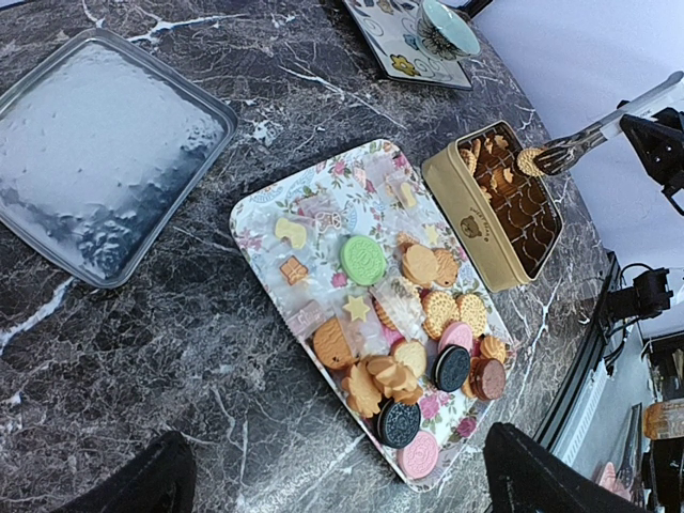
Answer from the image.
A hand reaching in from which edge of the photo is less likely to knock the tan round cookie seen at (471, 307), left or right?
left
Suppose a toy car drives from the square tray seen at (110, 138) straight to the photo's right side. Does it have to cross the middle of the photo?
yes
